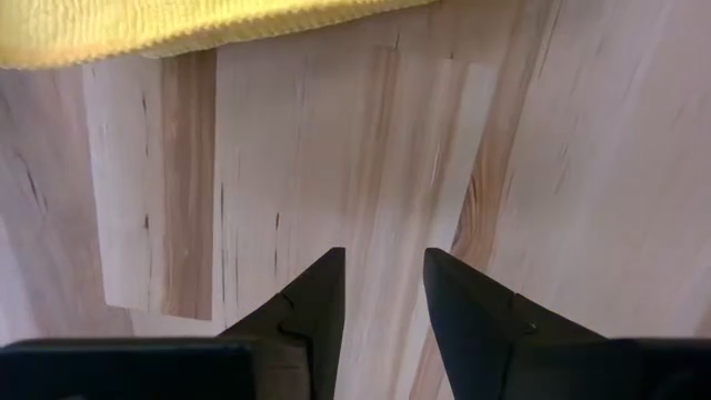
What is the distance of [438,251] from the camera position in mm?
103

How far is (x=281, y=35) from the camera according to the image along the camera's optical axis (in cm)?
11.1

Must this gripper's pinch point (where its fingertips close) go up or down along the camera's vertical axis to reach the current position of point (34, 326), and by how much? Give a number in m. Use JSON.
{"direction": "down", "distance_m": 0.034}

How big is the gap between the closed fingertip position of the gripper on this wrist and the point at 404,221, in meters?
0.03

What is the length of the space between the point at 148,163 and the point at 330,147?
65mm

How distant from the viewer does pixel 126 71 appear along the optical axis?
11.6 cm

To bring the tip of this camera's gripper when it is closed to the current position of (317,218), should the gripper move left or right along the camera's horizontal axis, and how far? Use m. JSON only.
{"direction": "left", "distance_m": 0.025}

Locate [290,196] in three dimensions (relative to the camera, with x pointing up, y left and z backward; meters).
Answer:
(0.003, 0.024, -0.129)

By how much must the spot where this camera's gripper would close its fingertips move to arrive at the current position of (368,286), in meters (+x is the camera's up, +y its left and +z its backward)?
(-0.013, 0.006, -0.031)

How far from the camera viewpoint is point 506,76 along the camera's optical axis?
113 mm

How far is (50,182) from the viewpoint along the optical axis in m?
0.13

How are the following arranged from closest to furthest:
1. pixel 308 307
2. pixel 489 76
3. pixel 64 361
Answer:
pixel 64 361, pixel 308 307, pixel 489 76

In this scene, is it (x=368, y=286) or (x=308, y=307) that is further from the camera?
(x=368, y=286)

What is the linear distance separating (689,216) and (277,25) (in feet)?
0.51

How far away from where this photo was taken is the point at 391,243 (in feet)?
0.44

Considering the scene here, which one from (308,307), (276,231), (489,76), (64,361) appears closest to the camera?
(64,361)

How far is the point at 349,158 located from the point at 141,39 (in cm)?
6.9

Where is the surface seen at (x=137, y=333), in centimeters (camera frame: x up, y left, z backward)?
(-5.6, 9.5, -15.3)

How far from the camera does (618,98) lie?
0.11m

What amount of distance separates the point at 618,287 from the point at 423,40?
0.387 ft

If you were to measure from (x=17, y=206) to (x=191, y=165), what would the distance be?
7.1 cm

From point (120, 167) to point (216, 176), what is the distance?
0.114 feet

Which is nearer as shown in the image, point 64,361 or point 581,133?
point 64,361

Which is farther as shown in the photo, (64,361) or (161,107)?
(161,107)

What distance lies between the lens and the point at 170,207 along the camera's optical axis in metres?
0.13

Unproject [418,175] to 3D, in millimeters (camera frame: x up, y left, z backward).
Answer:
(10, -21, -125)

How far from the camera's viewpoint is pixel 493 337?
0.214 feet
